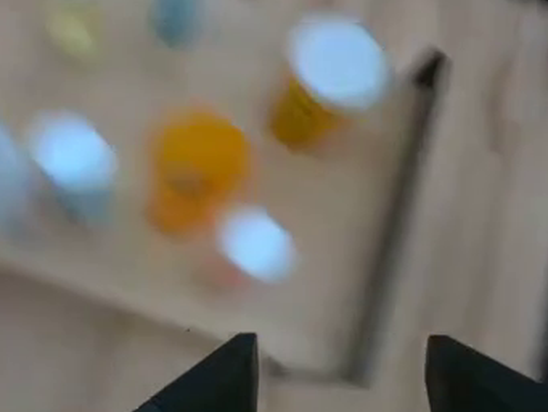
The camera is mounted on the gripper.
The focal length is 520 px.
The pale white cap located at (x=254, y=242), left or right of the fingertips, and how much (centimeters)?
3cm to the left
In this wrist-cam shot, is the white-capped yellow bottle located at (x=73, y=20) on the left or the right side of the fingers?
left
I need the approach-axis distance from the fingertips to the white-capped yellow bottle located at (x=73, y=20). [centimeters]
~20cm
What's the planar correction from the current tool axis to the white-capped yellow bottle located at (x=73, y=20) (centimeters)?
13cm to the left, then 8cm up
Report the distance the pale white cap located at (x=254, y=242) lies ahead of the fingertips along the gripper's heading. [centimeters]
~11cm
